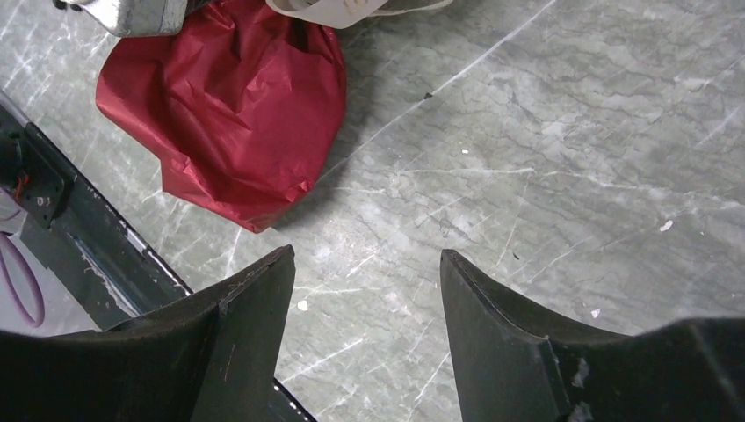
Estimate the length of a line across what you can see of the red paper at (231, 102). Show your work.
Real size ≈ 16.1 cm
Endpoints: (114, 49), (329, 147)
Size in pixels = √((329 − 114)² + (147 − 49)²) = 236 px
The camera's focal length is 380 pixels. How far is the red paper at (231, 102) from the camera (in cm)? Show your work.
Depth = focal length × real size ÷ size in pixels = 380 × 16.1 ÷ 236 = 25.9 cm
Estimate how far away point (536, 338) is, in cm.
6.1
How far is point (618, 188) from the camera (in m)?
0.235
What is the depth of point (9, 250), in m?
0.475
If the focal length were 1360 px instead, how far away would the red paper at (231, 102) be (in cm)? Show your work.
Depth = focal length × real size ÷ size in pixels = 1360 × 16.1 ÷ 236 = 92.8 cm
